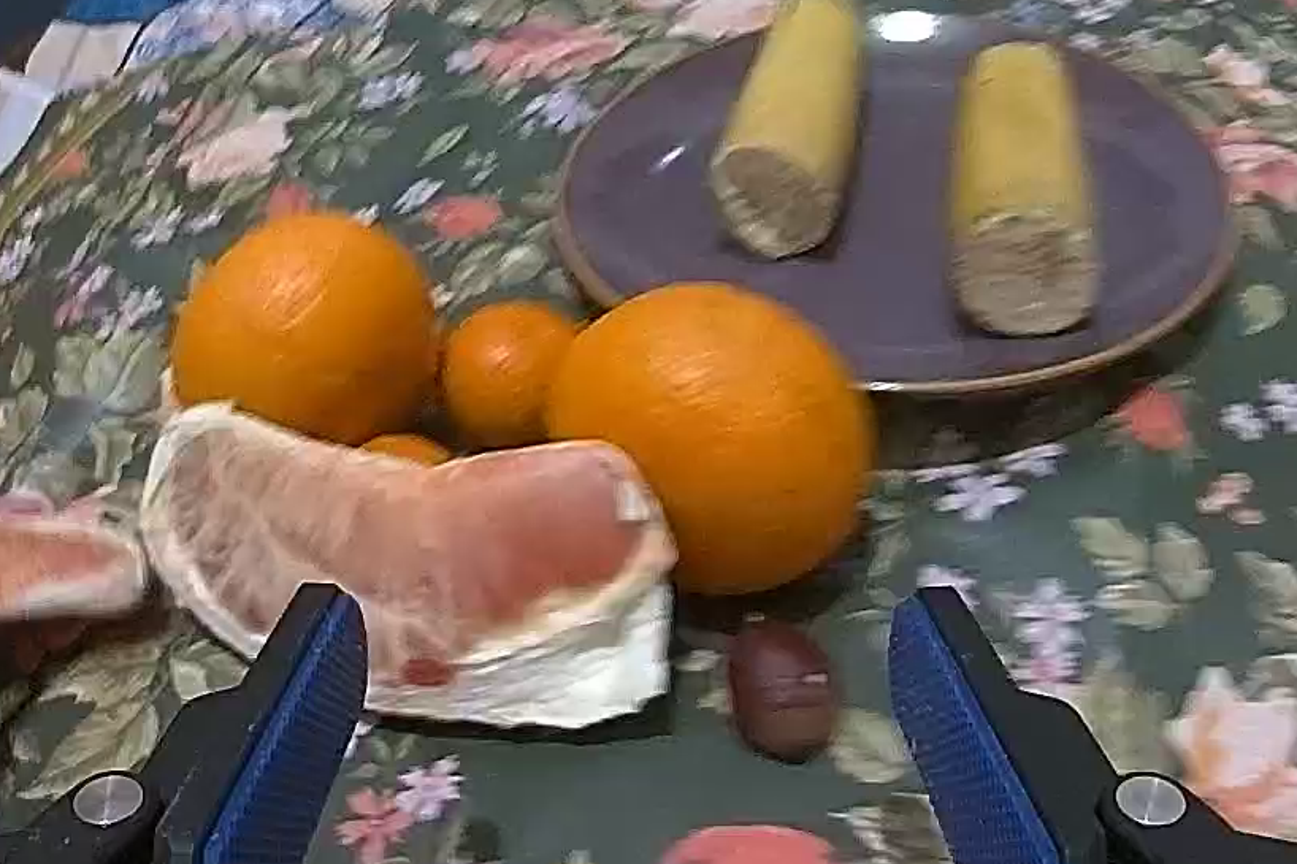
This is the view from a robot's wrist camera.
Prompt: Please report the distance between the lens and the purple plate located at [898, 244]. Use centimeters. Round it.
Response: approximately 26 centimeters

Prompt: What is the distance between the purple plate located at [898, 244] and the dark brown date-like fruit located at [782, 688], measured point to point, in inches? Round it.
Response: approximately 5 inches

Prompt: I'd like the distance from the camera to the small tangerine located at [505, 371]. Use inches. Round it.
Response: approximately 9 inches

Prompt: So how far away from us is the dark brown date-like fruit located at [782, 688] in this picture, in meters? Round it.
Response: approximately 0.17 meters

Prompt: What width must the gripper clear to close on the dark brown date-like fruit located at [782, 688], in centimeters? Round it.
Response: approximately 2 centimeters

